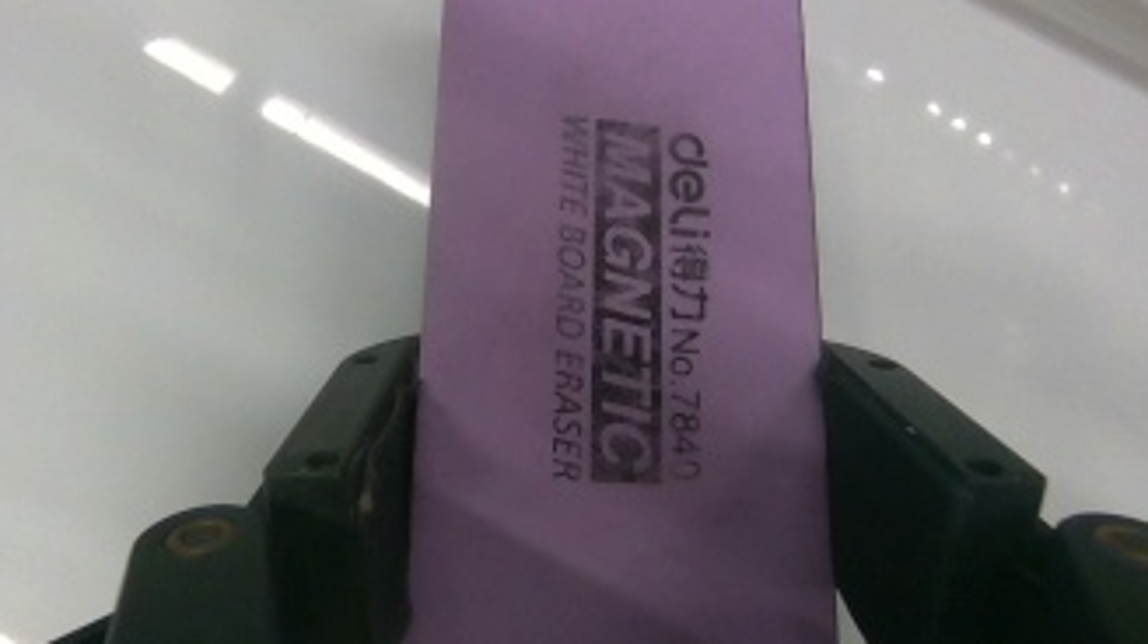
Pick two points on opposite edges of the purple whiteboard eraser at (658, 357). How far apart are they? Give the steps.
Physical size ≈ 4.3 cm
Edge pixels: (421, 357), (817, 357)
Size in the image = 817 - 421 = 396 px
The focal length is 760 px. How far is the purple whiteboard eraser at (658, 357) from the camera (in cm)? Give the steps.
Distance from the camera = focal length * physical size / size in the image = 760 * 4.3 / 396 = 8.3 cm
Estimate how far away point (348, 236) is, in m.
0.122
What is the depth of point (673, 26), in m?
0.090
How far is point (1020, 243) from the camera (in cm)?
13.6
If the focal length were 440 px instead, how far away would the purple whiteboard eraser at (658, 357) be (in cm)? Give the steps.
Distance from the camera = focal length * physical size / size in the image = 440 * 4.3 / 396 = 4.8 cm
